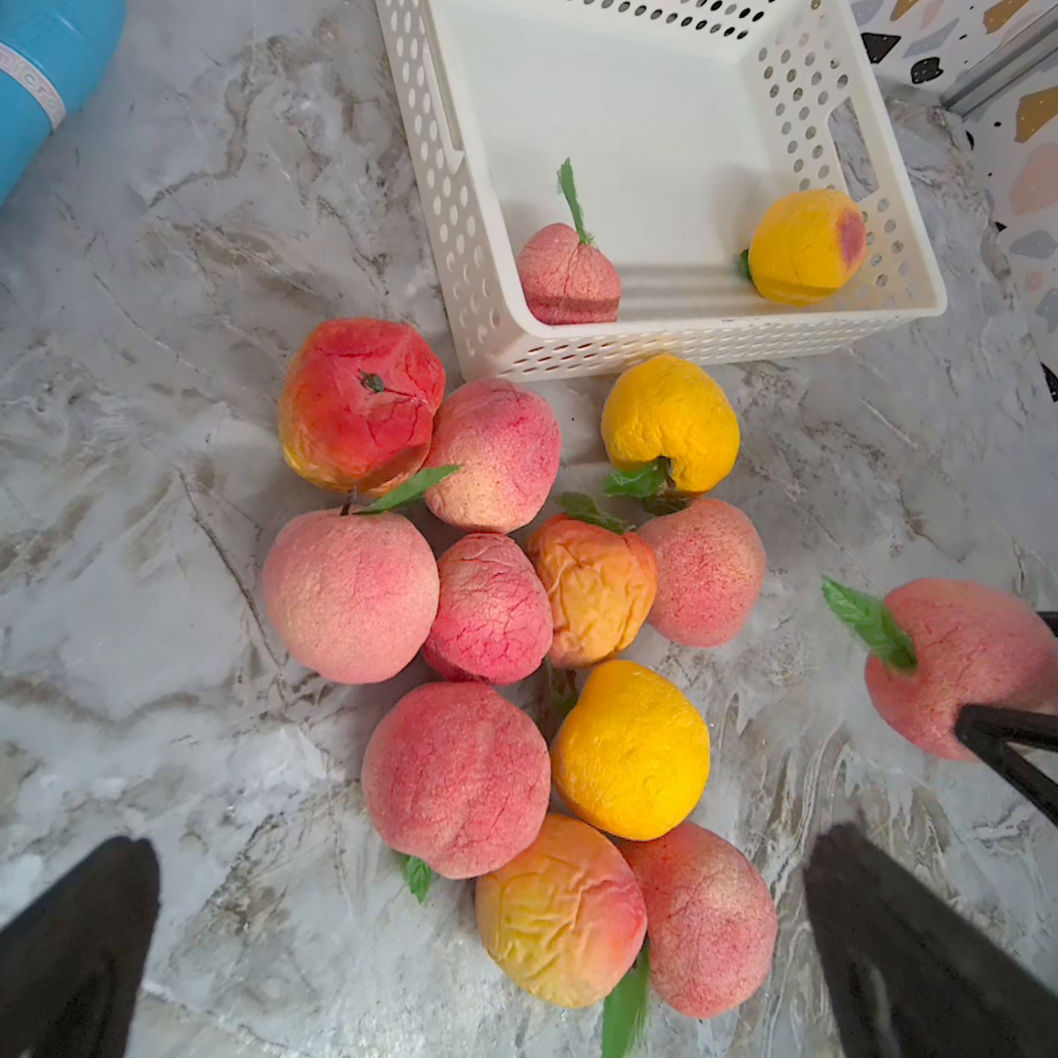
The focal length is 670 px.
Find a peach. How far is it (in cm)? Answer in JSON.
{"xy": [562, 906], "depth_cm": 25.8}
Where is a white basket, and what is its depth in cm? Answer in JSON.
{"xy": [602, 31], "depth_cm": 46.0}
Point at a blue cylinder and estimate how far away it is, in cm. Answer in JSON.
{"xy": [47, 23], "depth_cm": 26.2}
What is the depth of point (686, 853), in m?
0.29
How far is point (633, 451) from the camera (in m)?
0.36
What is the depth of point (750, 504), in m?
0.43
